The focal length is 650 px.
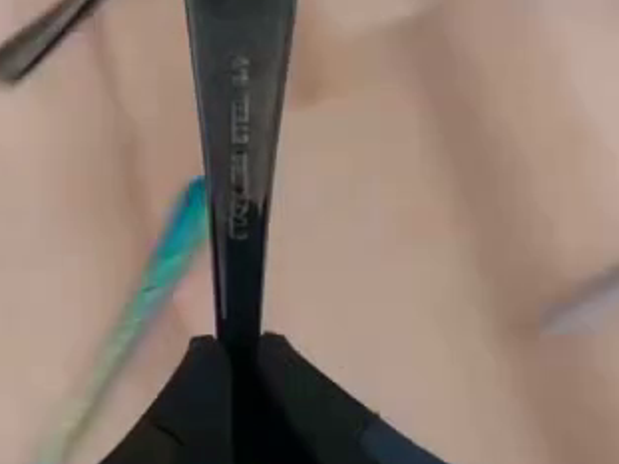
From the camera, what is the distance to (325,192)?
257 mm

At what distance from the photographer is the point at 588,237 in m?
0.256

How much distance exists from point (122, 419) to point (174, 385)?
16.1 cm

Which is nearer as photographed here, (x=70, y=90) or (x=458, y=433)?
(x=458, y=433)

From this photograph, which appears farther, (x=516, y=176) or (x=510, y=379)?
(x=516, y=176)

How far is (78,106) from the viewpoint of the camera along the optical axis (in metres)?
0.263

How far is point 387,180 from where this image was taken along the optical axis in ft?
0.851

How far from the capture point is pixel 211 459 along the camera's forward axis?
2.51 inches

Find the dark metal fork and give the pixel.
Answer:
(237, 108)

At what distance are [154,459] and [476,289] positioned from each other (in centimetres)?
20.1

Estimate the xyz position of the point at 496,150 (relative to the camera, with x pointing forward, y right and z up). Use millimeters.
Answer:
(265, 69, 31)

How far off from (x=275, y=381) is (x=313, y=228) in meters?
0.167

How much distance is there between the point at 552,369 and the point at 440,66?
12.3cm

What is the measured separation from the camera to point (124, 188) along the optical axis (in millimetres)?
254

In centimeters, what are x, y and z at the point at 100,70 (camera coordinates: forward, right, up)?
(26.9, -9.0, 7.0)

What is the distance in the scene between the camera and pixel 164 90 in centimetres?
26.7

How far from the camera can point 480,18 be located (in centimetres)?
28.1
